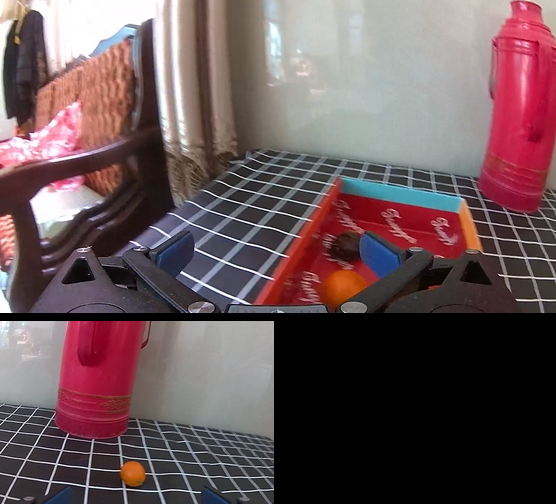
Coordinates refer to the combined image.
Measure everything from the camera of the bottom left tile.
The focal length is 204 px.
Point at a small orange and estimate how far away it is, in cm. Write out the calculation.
Position in the image: (133, 473)
Edge pixels: (119, 474), (145, 474)
Size in the image = 145 - 119 = 26 px
True size ≈ 3.2 cm
Depth = focal length × true size / size in the image = 204 × 3.2 / 26 = 25.1 cm
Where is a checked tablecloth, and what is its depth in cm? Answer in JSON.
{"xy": [225, 461], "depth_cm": 36.9}
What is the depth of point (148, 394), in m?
0.482
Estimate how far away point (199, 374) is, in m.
0.479
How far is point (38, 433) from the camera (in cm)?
32.4
